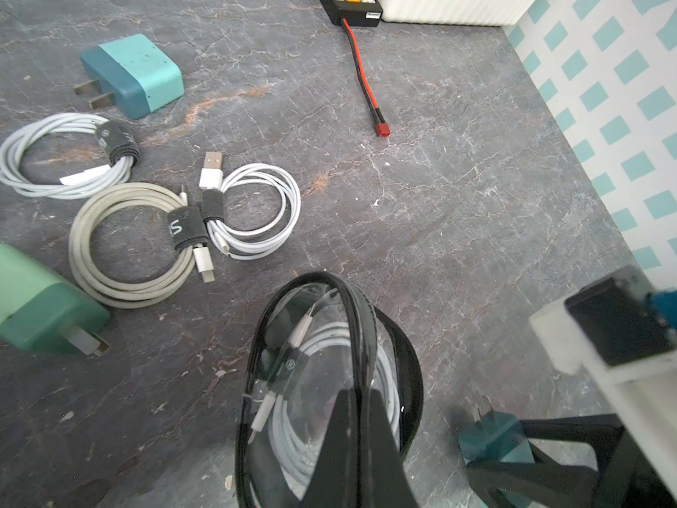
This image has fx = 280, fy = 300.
[request] I need to know: is point 375,167 over 10 cm from the camera?
[reply] yes
[request] depth from camera for point 418,114
Give it in centimetres. Just the number.
[reply] 33
[request] If I'm looking through this camera, how far away is point 483,73 in centimetres? Just the number.
[reply] 40
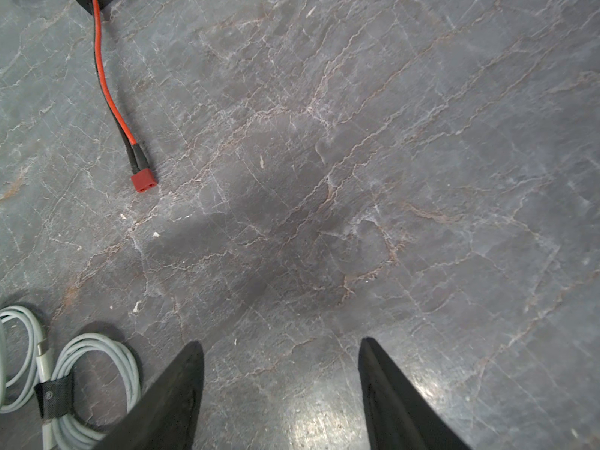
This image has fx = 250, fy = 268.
[request] I need to know: is point 461,231 over 30 cm from the camera?
[reply] no
[request] depth from camera for point 458,94
Give it in centimetres. Just the number.
[reply] 15
[request] If I'm looking through this camera, how far away is point 429,184 in centimetres? Just the number.
[reply] 15
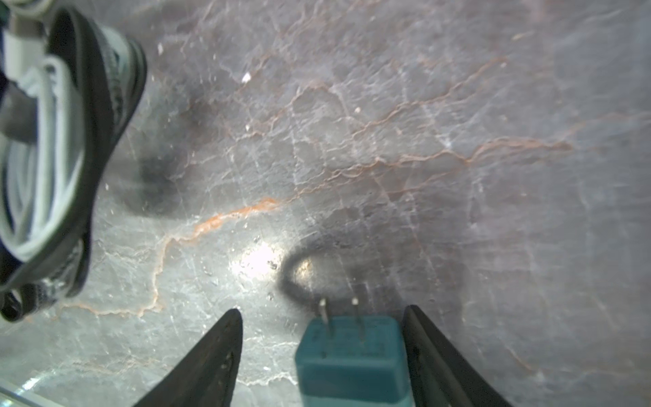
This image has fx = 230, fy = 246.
[request] I need to know: is point 303,183 over 21 cm from the camera?
[reply] no
[request] depth from camera for point 293,35
Give it in centimetres. Just the number.
[reply] 10
[request] If I'm looking through this camera, how far away is point 274,199 in centimetres? Just the number.
[reply] 11
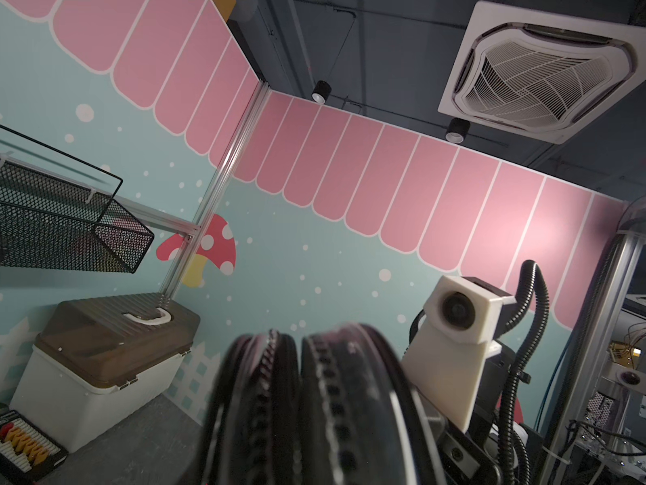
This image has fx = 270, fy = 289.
[request] I need to know: is point 51,404 over 20 cm from the camera?
[reply] yes
[request] depth from camera for point 508,91
Give it in centimetres. Just the number.
[reply] 203
[request] If I'm looking through this camera, how far away is point 166,463 in centimetres? Just the number.
[reply] 56
